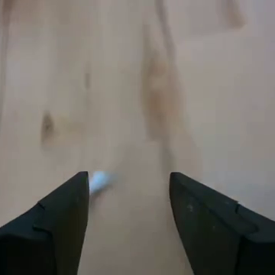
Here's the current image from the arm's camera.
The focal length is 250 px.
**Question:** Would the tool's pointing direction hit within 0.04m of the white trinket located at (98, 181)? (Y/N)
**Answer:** Y.

